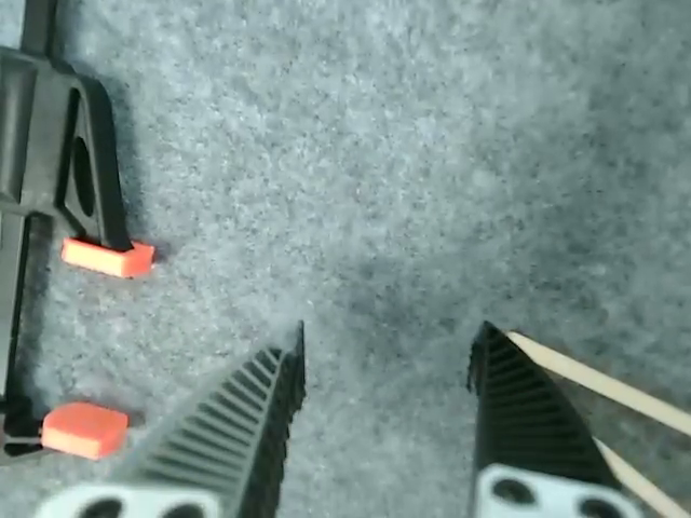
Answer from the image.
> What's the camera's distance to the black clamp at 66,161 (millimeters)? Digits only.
125
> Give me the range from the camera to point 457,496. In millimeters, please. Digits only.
156
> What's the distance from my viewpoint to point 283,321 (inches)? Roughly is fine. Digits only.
6
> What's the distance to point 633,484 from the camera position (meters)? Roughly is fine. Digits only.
0.15
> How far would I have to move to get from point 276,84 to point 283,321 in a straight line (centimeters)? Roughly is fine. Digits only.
7
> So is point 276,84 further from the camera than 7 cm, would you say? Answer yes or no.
yes
